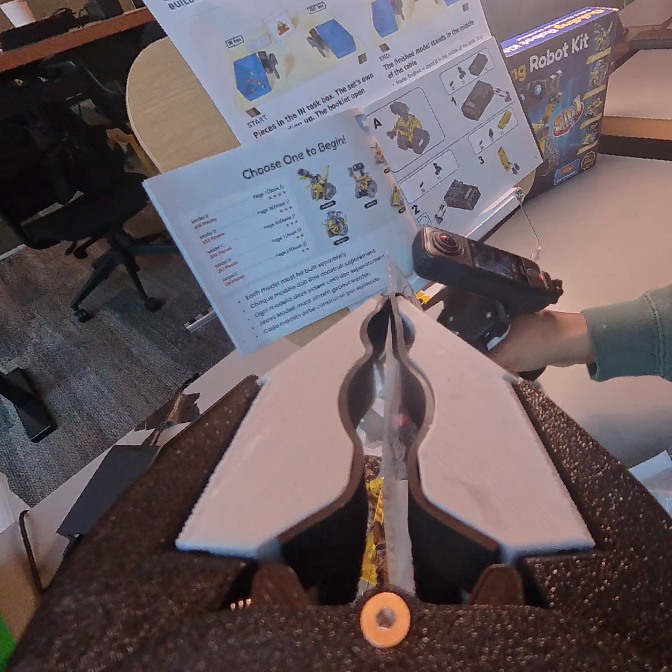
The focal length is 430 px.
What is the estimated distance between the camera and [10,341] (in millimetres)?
2417

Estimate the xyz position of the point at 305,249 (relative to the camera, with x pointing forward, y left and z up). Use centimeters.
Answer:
(28.2, 1.6, 5.4)

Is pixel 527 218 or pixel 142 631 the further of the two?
pixel 527 218

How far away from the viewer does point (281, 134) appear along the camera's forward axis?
1.017 ft

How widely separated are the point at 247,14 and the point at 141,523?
34.6cm

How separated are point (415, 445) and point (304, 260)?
21.5 centimetres

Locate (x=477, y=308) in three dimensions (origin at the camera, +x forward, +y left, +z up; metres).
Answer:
(0.352, -0.123, 0.023)

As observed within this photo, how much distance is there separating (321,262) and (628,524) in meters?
0.243

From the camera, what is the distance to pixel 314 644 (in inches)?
1.96

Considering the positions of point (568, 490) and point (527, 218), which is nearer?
point (568, 490)

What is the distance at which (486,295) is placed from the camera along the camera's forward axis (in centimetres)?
33.3

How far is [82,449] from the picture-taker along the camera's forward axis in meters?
1.659

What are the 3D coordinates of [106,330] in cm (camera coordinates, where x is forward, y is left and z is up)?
(220.5, 103.7, 1.9)

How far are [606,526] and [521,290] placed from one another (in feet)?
0.961

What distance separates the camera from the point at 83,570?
0.216 ft

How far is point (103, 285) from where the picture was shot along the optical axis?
256.7 centimetres

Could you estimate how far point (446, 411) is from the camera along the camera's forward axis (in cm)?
8.7

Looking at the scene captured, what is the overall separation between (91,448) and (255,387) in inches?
70.64

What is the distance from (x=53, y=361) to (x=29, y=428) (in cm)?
43.7

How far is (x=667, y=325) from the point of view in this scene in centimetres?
30.3
